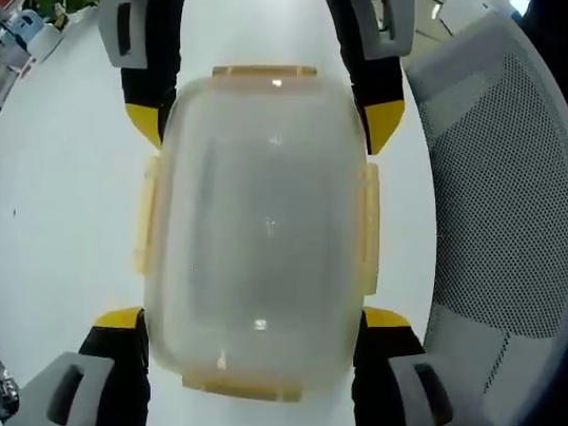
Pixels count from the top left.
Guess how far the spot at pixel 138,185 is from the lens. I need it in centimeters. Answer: I'd say 17 cm.
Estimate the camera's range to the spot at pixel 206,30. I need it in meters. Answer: About 0.20 m.
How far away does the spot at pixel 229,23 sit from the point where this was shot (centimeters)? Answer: Approximately 20 cm.
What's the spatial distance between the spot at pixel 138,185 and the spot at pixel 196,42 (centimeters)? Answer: Just about 19 cm.
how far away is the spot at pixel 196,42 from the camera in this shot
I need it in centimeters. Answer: 20 cm or so.
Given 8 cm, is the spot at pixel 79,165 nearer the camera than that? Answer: nope
